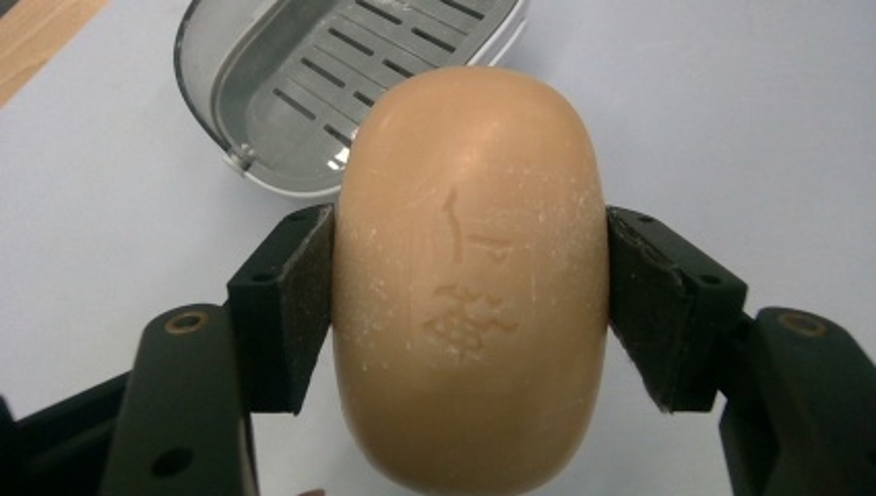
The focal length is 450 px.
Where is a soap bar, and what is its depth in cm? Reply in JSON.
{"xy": [470, 292], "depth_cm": 7.7}
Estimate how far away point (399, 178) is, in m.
0.082
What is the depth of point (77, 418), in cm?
6.5
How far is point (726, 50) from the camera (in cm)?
20.1
